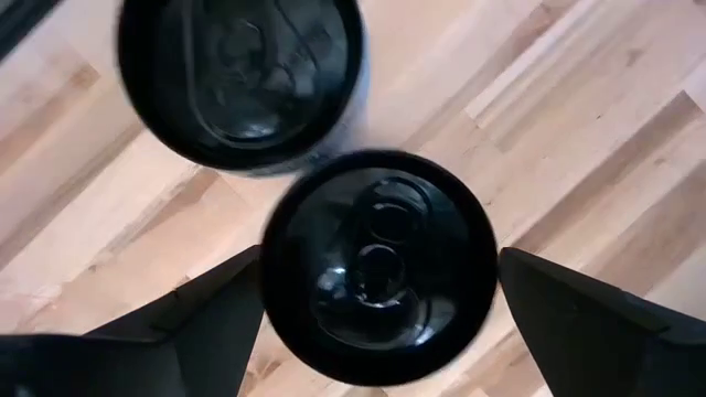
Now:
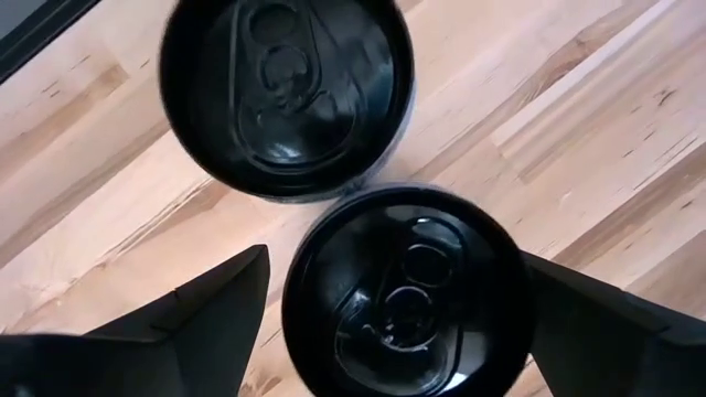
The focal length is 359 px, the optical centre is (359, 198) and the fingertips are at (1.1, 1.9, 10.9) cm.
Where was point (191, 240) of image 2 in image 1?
[179, 236]
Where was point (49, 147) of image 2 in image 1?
[27, 152]
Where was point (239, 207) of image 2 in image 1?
[225, 199]
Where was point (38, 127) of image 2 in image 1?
[12, 133]
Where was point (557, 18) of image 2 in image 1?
out of view
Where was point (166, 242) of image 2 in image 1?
[154, 241]
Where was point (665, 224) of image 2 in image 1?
[641, 181]
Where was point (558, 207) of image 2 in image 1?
[536, 173]
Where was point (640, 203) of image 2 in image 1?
[615, 163]
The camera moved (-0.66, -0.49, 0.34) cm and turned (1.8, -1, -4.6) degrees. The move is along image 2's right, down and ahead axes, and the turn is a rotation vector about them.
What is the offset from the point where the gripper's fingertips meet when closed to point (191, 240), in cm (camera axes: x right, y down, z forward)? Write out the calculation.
Same point in image 1: (179, 236)
Lens distortion: small
Corrected for the turn = (179, 236) rotated by (-1.8, 1, 4.6) degrees = (183, 233)
Parallax in x = 183 - 191 = -8 px, too small to triangulate
Estimated depth ≈ 23.6 cm
Right of the camera ≈ -11.2 cm
Down from the camera ≈ 2.8 cm
From the fingertips = (right, down, depth) - fingertips = (-11.2, 2.8, 23.6) - (1.1, 1.9, 10.9) = (-12.3, 0.9, 12.7) cm
Would closing now pinch that exact spot? no
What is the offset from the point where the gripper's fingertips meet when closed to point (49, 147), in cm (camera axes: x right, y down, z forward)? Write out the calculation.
Same point in image 1: (27, 152)
Lens distortion: small
Corrected for the turn = (27, 152) rotated by (-1.8, 1, 4.6) degrees = (44, 138)
Parallax in y = 138 - 147 = -9 px, too small to triangulate
Estimated depth ≈ 23.6 cm
Right of the camera ≈ -20.8 cm
Down from the camera ≈ -3.4 cm
From the fingertips = (right, down, depth) - fingertips = (-20.8, -3.4, 23.6) - (1.1, 1.9, 10.9) = (-21.9, -5.3, 12.7) cm
Would closing now pinch that exact spot? no
